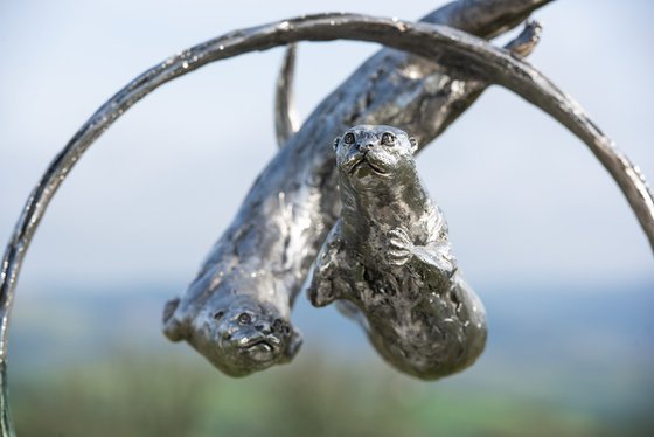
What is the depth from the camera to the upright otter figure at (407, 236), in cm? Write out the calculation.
Edges: (340, 135), (437, 379)
True span parallel to the image plane ≈ 33.3 cm
Apparent span = sqrt((437 - 340)^2 + (379 - 135)^2) = 263 px
Focal length ≈ 3210 px
Depth = focal length * true span / apparent span = 3210 * 33.3 / 263 = 406.4 cm
